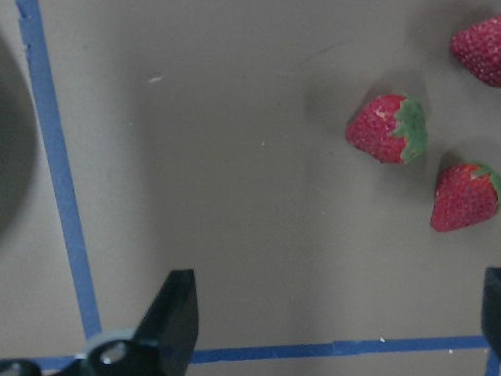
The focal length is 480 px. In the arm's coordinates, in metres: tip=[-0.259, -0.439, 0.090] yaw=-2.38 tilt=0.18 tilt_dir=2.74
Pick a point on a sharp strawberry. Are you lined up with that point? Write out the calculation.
Sharp strawberry: pixel (469, 197)
Going straight down, the gripper lands at: (317, 180)
Offset right in the picture: about 0.068 m
Offset up in the picture: about -0.001 m
Picture right, in the arm's axes = (cos(yaw), sin(yaw)) = (cos(-2.38), sin(-2.38)) = (-0.724, -0.690)
Picture up, in the arm's axes = (-sin(yaw), cos(yaw)) = (0.690, -0.724)
Move = offset right * picture right + offset up * picture up = 0.068 * (-0.724, -0.690) + (-0.001) * (0.690, -0.724) = (-0.050, -0.046) m
Target = tip + move = (-0.259, -0.439) + (-0.050, -0.046) = (-0.309, -0.485) m
Distance to move = sqrt((-0.050)^2 + (-0.046)^2) = 0.068 m
Lined up (within 0.02 m)? 0.068 >= 0.02, so no
